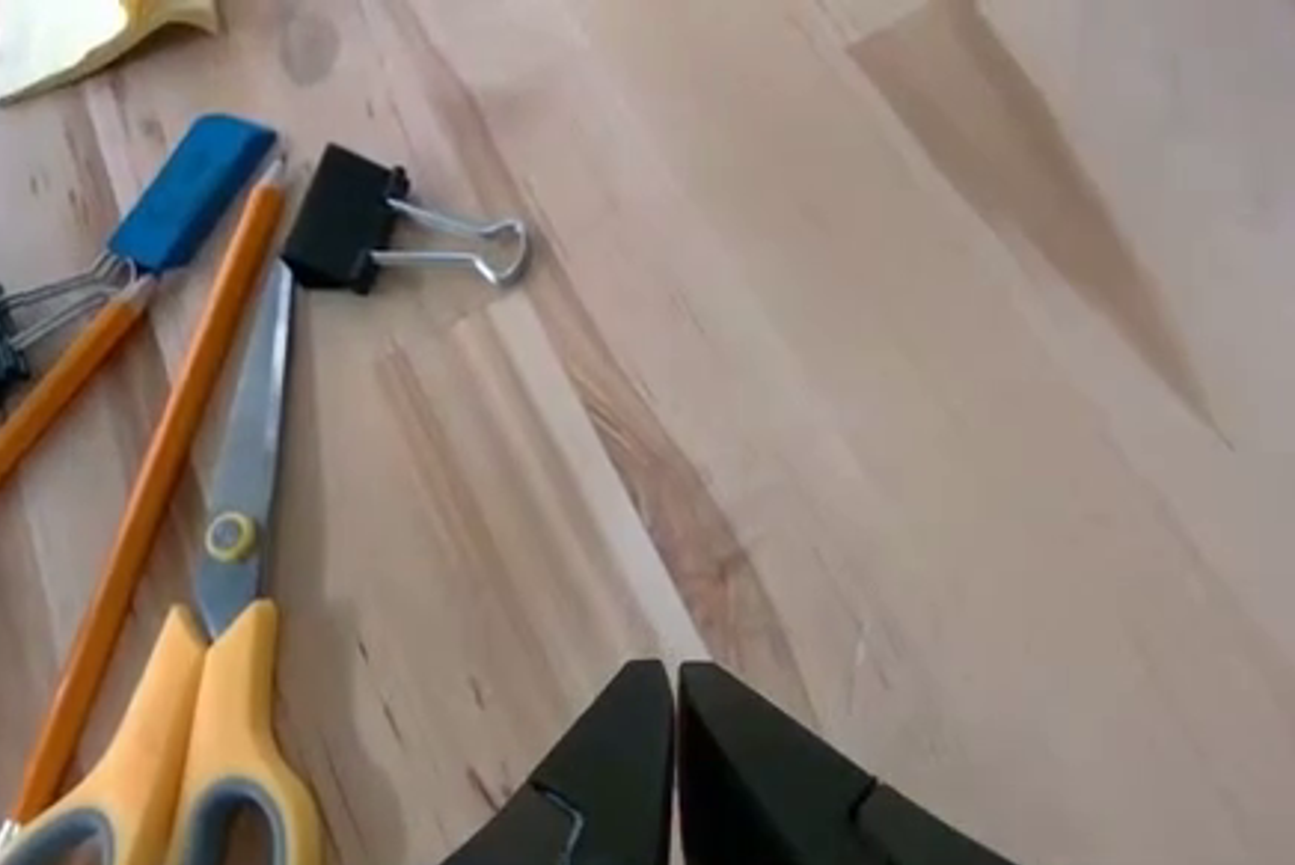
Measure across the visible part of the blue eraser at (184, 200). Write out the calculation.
Actual span ~ 4.7 cm
Opposite edges: (137, 267), (243, 120)
Span in pixels = sqrt((243 - 137)**2 + (267 - 120)**2) = 181 px
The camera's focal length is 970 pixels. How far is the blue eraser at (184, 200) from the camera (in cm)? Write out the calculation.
Distance from the camera = focal length * actual span / span in pixels = 970 * 4.7 / 181 = 25.2 cm
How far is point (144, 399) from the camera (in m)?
0.229
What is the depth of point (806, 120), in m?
0.212
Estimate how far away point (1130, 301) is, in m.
0.184
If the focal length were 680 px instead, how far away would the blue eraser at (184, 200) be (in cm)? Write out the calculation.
Distance from the camera = focal length * actual span / span in pixels = 680 * 4.7 / 181 = 17.7 cm
